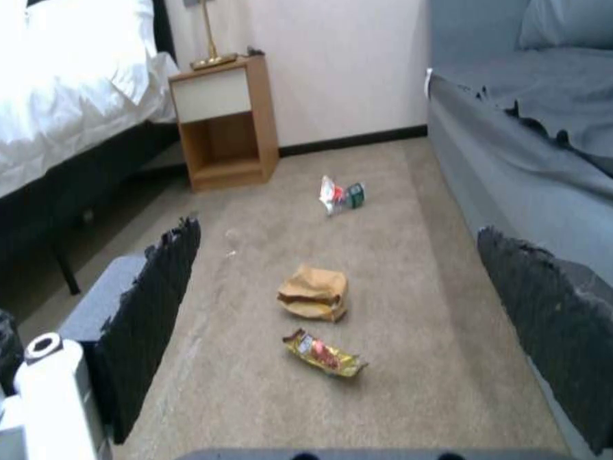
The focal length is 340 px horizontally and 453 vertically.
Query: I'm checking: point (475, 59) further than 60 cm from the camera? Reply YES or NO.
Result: YES
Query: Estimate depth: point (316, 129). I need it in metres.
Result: about 1.887 m
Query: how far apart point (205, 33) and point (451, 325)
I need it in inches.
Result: about 66.3 in
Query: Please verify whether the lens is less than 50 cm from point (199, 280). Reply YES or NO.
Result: NO
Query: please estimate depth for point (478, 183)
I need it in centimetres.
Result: about 79.4 cm
